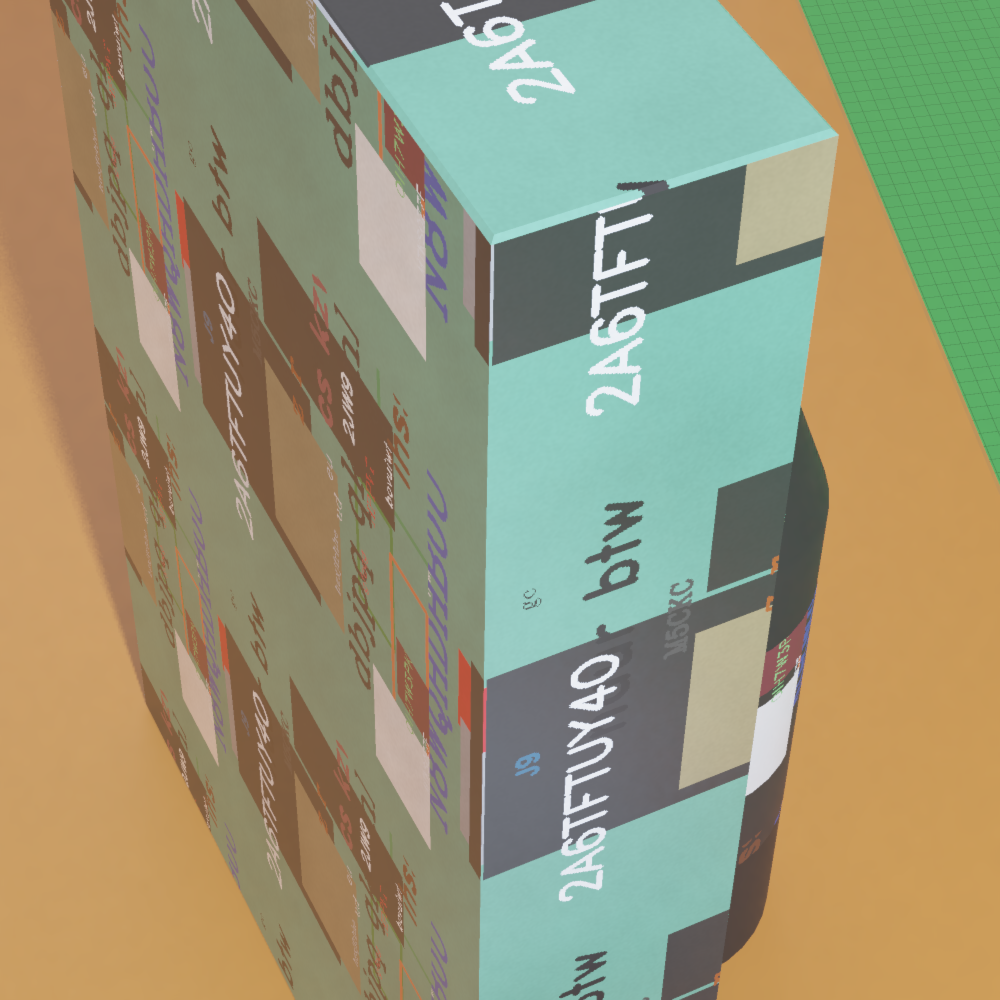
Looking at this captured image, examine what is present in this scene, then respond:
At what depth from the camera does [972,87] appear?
7.120 feet

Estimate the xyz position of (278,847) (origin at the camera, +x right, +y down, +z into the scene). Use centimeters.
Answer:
(-4.8, 7.5, 56.1)

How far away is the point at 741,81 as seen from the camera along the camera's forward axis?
33.9 centimetres

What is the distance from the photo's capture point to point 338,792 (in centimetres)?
49.1

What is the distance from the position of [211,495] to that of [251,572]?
0.020m

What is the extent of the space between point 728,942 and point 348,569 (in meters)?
0.211

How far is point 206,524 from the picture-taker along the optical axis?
1.712 feet

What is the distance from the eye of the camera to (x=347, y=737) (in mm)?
469

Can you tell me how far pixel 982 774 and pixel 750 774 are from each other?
0.377ft

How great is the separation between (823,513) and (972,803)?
6.04 inches

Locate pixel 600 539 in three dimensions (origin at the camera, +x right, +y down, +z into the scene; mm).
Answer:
(14, 6, 369)

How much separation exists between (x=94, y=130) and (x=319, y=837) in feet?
0.479

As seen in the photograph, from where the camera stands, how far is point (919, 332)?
75.7 centimetres

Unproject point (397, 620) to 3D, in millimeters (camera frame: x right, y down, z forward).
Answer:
(-16, 19, 413)

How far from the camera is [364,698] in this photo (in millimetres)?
449

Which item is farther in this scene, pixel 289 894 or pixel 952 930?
pixel 952 930

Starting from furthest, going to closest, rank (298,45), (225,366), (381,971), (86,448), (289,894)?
(86,448)
(289,894)
(381,971)
(225,366)
(298,45)

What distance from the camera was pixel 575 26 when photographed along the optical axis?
0.346 meters

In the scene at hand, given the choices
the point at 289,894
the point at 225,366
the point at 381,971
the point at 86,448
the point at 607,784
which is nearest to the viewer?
the point at 607,784

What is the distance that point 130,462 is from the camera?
57.4cm

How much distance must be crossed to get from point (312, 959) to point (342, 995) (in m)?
0.020

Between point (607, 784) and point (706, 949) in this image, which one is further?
point (706, 949)
